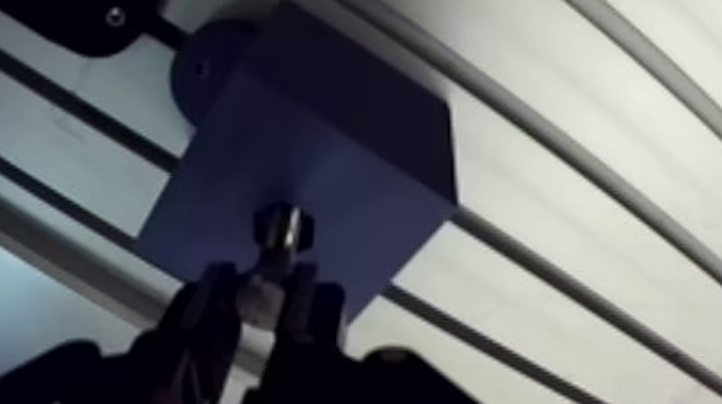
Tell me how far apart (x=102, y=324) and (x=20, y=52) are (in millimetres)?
135

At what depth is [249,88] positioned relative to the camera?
0.182 metres

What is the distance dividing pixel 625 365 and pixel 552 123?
0.472ft

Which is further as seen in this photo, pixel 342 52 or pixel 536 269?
pixel 536 269

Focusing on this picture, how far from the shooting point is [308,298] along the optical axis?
158 millimetres

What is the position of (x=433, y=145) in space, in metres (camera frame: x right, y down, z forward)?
(0.023, -0.018, 0.216)

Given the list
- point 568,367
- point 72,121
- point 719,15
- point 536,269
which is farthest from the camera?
point 568,367

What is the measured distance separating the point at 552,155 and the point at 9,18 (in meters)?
0.227

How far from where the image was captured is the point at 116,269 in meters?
0.310

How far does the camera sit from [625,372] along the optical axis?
32.3 centimetres

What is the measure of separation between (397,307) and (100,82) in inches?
6.42

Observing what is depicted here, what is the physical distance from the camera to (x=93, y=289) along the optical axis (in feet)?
1.001

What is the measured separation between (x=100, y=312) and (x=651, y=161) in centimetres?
25.6

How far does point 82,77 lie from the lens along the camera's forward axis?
25.7cm

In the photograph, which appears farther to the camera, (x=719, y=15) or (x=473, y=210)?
(x=473, y=210)

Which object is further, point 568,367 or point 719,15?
point 568,367

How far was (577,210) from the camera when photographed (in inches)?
10.82

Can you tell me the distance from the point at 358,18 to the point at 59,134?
0.137 m

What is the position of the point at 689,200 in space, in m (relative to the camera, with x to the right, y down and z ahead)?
(0.140, -0.001, 0.268)

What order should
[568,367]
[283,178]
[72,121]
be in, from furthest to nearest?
[568,367] > [72,121] > [283,178]

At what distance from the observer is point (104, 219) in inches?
11.56

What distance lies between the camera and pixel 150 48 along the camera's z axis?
0.250m

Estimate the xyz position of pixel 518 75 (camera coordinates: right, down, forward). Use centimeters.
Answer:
(5.8, -4.7, 24.6)
